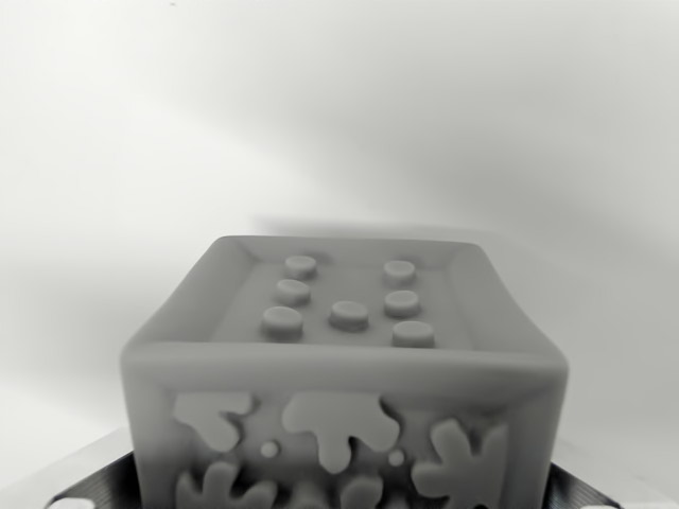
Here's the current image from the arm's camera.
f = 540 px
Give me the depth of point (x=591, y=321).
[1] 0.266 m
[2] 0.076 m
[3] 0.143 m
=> [3]
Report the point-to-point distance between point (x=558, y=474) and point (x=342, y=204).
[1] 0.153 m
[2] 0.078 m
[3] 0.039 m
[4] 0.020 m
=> [2]
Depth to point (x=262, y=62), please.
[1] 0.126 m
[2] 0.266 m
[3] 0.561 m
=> [1]
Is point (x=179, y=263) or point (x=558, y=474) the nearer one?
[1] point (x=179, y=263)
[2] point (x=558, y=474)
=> [2]
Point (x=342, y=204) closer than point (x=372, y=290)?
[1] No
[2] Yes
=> [1]
